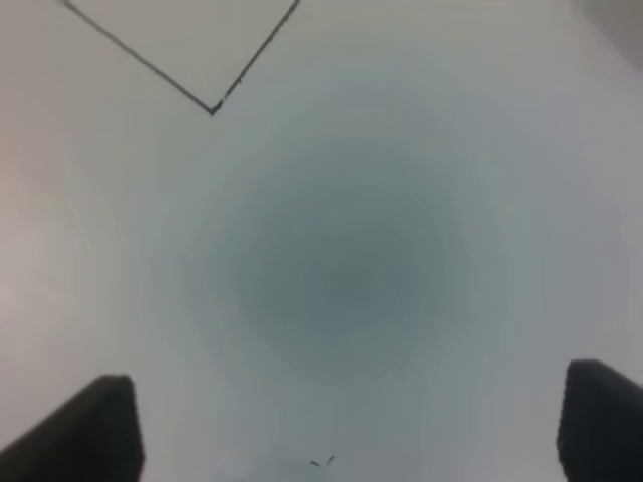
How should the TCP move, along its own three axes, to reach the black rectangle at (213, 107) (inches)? left by 2, up by 0 and forward by 11
